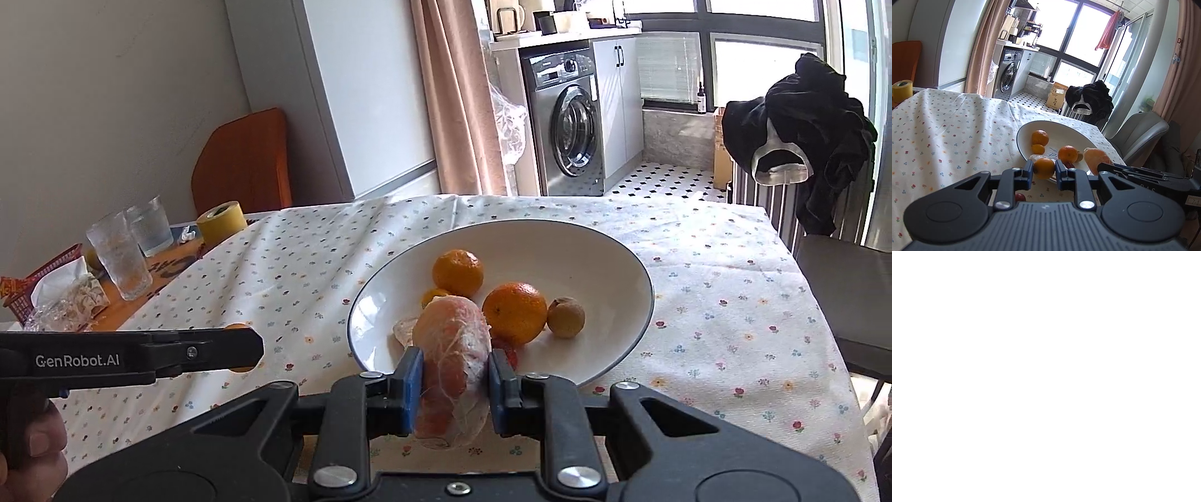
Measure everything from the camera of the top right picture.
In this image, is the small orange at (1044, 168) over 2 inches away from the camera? yes
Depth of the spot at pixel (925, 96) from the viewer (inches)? 12.8 inches
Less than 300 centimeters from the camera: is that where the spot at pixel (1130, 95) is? yes
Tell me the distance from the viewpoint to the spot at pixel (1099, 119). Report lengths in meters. 1.187 meters
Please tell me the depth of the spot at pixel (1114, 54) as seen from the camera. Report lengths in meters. 1.836 meters
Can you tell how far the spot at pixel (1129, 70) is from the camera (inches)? 49.9 inches
